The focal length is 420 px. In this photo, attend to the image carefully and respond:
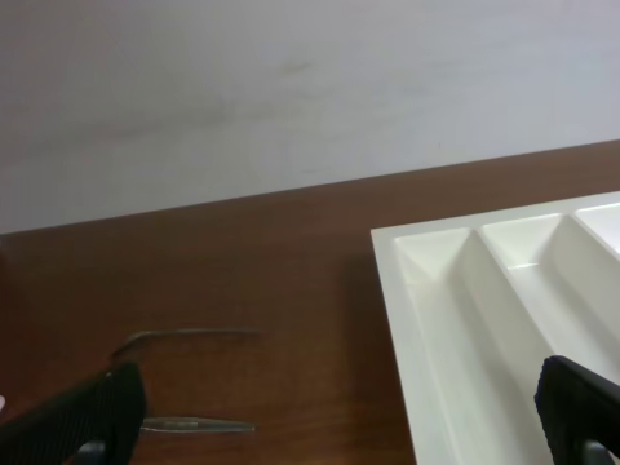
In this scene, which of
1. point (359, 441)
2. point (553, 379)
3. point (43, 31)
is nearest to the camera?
point (553, 379)

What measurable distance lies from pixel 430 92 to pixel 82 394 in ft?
1.863

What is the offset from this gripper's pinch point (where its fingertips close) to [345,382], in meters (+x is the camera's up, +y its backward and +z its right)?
(-0.081, -0.224, 0.021)

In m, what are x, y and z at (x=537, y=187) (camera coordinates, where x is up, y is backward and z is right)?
(0.056, -0.500, 0.284)

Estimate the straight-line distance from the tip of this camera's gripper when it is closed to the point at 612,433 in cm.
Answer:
5.3

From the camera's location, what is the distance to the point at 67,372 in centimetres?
38.7

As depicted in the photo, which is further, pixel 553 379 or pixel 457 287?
pixel 457 287

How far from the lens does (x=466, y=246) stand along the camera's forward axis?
0.376 meters

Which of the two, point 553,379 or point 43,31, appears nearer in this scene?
point 553,379

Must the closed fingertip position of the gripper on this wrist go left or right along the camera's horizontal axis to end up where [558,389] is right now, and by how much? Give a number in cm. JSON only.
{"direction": "right", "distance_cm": 4.5}

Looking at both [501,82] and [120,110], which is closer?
[501,82]

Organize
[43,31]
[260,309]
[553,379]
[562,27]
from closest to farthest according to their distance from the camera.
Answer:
[553,379] < [260,309] < [562,27] < [43,31]

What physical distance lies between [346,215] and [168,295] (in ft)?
0.755

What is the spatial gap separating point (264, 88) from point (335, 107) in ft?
0.322

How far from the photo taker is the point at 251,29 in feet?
1.751

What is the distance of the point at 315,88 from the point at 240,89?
0.328ft

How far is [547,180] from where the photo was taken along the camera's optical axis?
20.14 inches

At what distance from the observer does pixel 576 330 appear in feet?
1.050

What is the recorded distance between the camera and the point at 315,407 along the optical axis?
30.5cm

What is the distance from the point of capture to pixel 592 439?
7.4 cm

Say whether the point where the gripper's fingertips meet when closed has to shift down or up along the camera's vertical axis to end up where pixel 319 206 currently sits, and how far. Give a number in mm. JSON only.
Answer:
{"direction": "up", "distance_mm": 70}

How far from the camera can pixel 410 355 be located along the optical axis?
260mm

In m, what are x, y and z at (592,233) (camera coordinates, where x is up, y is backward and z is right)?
(-0.001, -0.330, 0.236)

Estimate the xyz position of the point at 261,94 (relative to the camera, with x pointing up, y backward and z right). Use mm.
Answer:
(185, -572, -64)

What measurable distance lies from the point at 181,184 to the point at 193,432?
0.408 m

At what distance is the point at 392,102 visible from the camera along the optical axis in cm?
56.9

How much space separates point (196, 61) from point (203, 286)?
0.296 metres
